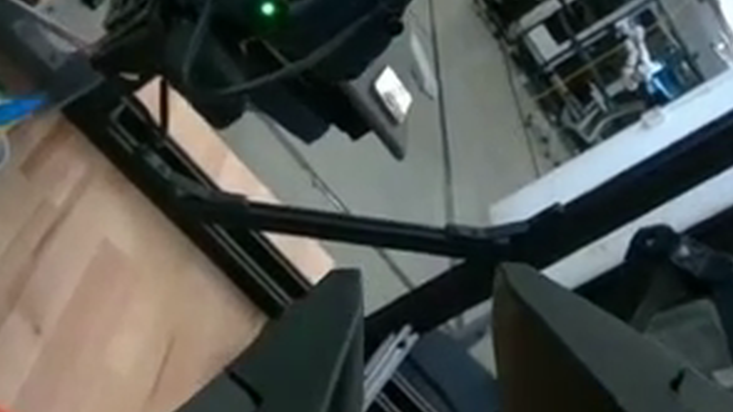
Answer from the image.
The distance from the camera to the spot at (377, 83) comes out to 127.3 cm.
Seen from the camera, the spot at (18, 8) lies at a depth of 65.9 cm.
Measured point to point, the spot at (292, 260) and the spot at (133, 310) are 25.5 cm apart.
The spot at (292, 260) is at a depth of 87.2 cm.
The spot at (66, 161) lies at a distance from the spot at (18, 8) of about 13.4 cm.
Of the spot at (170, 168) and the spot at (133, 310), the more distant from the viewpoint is the spot at (170, 168).
